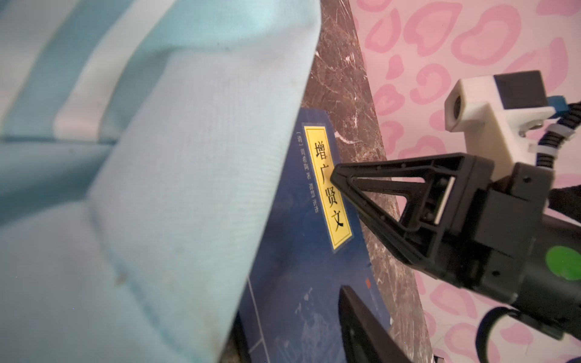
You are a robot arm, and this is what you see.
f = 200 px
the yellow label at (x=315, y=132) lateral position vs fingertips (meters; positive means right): 0.032
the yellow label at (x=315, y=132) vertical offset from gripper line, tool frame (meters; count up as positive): 0.042
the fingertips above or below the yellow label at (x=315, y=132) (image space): below
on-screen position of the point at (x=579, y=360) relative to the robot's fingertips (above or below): below
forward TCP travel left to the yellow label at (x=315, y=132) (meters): 0.120
